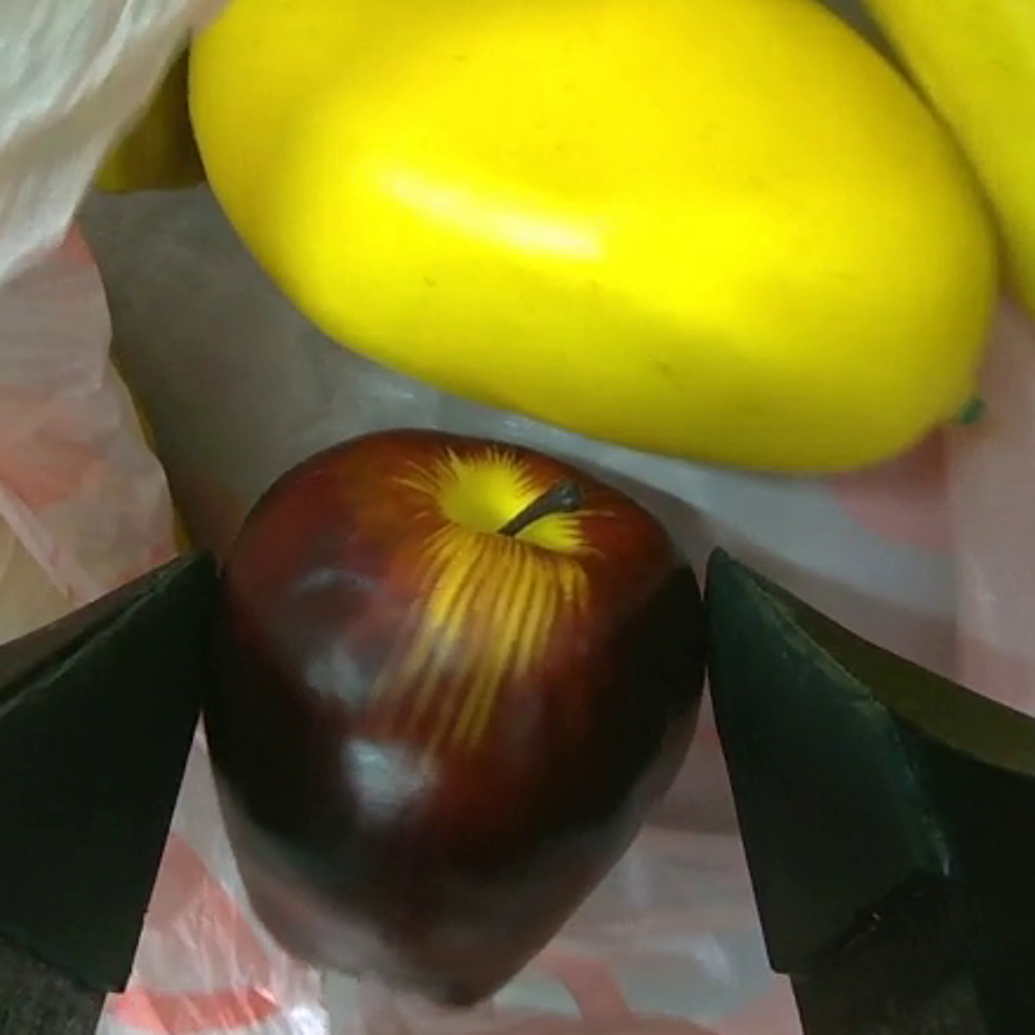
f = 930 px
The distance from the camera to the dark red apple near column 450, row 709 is 111 millimetres.
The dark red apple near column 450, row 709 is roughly 67 millimetres across.
